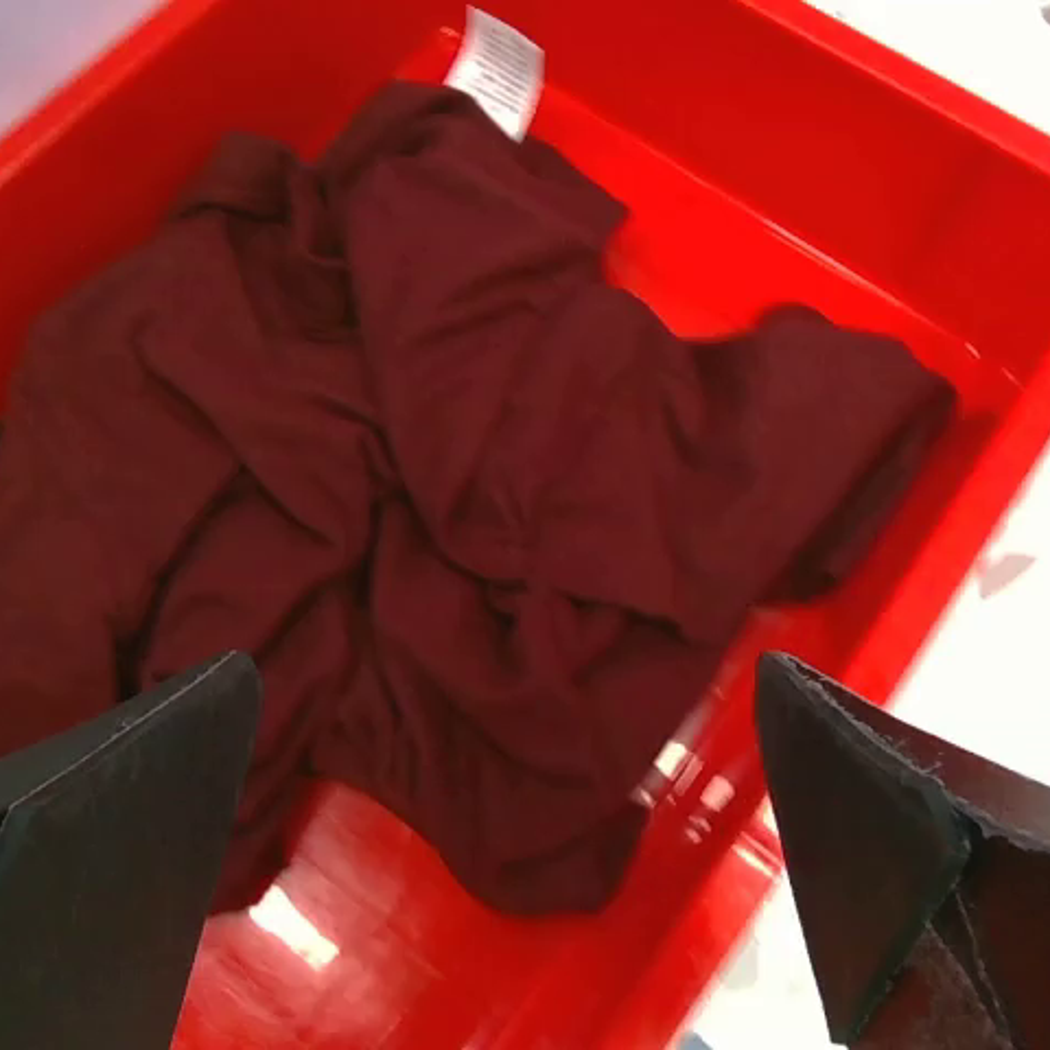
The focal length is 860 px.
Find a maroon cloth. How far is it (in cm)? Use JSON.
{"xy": [357, 436], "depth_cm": 25.5}
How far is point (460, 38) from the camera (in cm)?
35.2
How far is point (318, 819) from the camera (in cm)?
26.2
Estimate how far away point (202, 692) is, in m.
0.123
